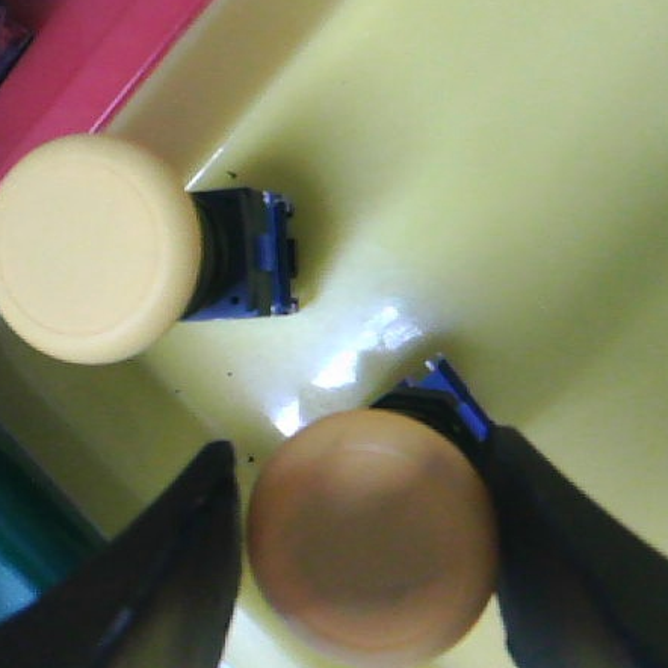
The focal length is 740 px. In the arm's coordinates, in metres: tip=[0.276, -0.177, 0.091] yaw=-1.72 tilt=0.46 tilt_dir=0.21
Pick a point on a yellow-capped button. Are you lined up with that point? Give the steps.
Yellow-capped button: pixel (372, 537)
Spot straight below the gripper: (371, 495)
Offset right in the picture ≈ 0.002 m
Offset up in the picture ≈ -0.003 m
Picture right, in the arm's axes = (cos(yaw), sin(yaw)) = (cos(-1.72), sin(-1.72)) = (-0.149, -0.989)
Picture up, in the arm's axes = (-sin(yaw), cos(yaw)) = (0.989, -0.149)
Move = offset right × picture right + offset up × picture up = 0.002 × (-0.149, -0.989) + (-0.003) × (0.989, -0.149) = (-0.003, -0.002) m
Goal = tip + move = (0.276, -0.177) + (-0.003, -0.002) = (0.273, -0.179) m
Distance to move = √((-0.003)² + (-0.002)²) = 0.004 m
Lined up (within 0.02 m)? 0.004 < 0.02, so yes
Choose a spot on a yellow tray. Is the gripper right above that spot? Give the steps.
Yellow tray: pixel (599, 173)
Spot straight below the gripper: (371, 495)
Offset right in the picture ≈ 0.046 m
Offset up in the picture ≈ 0.065 m
Picture right, in the arm's axes = (cos(yaw), sin(yaw)) = (cos(-1.72), sin(-1.72)) = (-0.149, -0.989)
Picture up, in the arm's axes = (-sin(yaw), cos(yaw)) = (0.989, -0.149)
Move = offset right × picture right + offset up × picture up = 0.046 × (-0.149, -0.989) + 0.065 × (0.989, -0.149) = (0.057, -0.055) m
Goal = tip + move = (0.276, -0.177) + (0.057, -0.055) = (0.333, -0.232) m
Distance to move = √(0.057² + (-0.055)²) = 0.079 m
Lined up (within 0.02 m)? 0.079 ≥ 0.02, so no
